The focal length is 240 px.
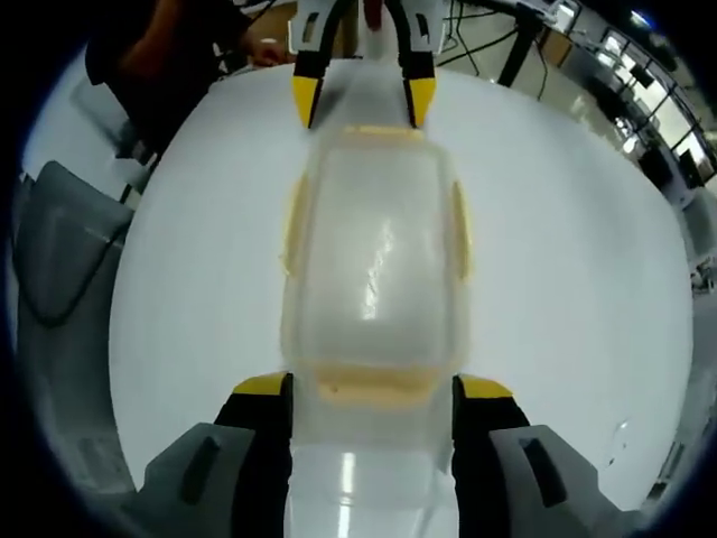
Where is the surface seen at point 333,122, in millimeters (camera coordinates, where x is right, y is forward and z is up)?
(-31, 181, 133)

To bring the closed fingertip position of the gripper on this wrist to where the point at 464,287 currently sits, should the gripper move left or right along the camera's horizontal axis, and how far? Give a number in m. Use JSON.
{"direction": "right", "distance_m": 0.050}

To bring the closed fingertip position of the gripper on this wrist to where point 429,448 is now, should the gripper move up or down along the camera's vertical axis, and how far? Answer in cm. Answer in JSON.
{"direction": "down", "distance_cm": 5.6}

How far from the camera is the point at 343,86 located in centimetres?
19.9

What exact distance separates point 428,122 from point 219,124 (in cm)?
22.4

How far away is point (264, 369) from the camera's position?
0.423ft

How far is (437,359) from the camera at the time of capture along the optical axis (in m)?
0.131

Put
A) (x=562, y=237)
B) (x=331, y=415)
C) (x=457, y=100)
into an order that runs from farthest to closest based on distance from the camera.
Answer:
(x=457, y=100), (x=562, y=237), (x=331, y=415)

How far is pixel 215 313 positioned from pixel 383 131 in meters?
0.193

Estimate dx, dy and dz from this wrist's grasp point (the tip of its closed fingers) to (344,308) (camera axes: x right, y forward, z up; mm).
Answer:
(-25, 11, 34)

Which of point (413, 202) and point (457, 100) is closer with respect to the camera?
point (413, 202)

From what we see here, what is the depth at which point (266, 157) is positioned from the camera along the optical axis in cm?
17.1

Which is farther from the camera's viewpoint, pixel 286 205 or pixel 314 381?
pixel 286 205

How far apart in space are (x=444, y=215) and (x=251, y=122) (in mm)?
208

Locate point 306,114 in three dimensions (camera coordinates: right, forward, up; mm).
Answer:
(-48, 151, 122)

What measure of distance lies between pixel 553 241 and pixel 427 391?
0.511 feet

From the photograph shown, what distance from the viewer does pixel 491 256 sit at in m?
0.148

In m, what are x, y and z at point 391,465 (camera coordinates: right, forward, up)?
(0.015, 0.112, -0.122)

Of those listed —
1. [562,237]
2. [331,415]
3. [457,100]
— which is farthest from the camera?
[457,100]

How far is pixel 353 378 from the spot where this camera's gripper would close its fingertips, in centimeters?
2.1

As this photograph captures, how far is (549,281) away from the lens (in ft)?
0.470

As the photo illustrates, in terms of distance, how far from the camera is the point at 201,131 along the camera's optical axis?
0.189 meters

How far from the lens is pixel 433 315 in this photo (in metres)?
0.138

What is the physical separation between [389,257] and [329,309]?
4.8 cm

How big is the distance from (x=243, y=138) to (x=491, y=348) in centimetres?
27.0

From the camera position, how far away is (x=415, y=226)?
15.3cm
